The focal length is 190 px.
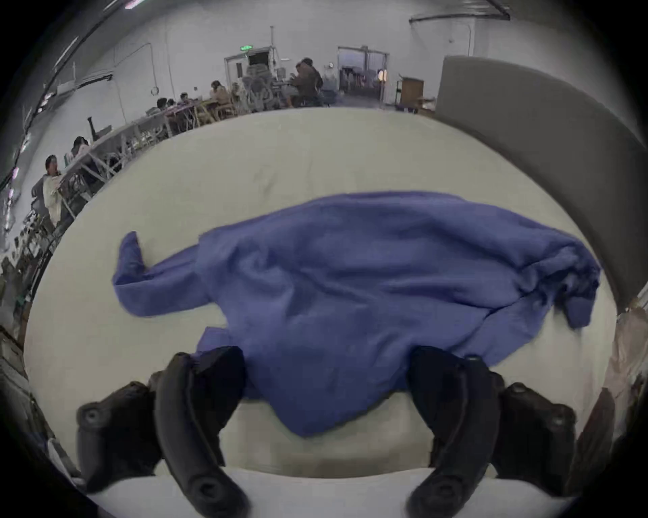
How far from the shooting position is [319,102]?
335.4cm

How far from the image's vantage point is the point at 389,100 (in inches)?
192.60

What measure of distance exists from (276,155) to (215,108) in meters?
4.97

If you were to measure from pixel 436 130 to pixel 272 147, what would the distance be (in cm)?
71.8

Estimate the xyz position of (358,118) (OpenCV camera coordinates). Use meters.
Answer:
(0.138, -0.563, 0.625)

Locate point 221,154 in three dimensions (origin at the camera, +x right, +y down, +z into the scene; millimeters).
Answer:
(-259, -266, 394)

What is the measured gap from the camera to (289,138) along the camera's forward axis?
0.43 metres

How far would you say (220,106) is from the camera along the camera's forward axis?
3201 mm

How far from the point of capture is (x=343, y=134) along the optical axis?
44.0 centimetres

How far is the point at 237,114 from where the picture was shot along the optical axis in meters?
3.78

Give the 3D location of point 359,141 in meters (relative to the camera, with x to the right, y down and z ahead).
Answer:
(0.085, -0.285, 0.403)

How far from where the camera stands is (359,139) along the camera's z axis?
1.364 ft

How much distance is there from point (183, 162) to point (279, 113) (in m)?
0.62

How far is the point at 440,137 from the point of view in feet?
1.74

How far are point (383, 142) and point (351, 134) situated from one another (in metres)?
0.10

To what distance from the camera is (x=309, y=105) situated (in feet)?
10.97

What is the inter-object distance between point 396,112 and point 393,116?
0.26 m
